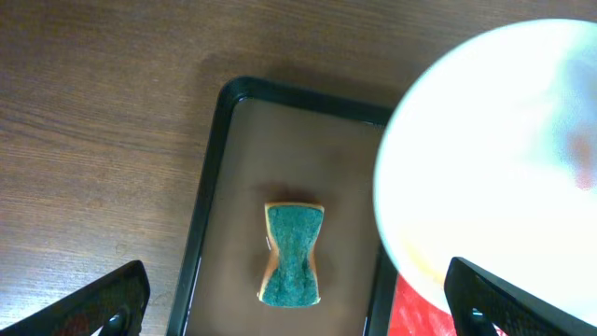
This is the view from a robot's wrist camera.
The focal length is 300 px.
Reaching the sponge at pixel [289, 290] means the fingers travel 0.8cm to the left, 14.1cm down and 12.1cm forward.
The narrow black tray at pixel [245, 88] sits 22.5cm from the gripper's fingertips.
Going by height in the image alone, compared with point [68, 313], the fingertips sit higher.
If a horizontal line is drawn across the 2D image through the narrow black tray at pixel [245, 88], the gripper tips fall below it.
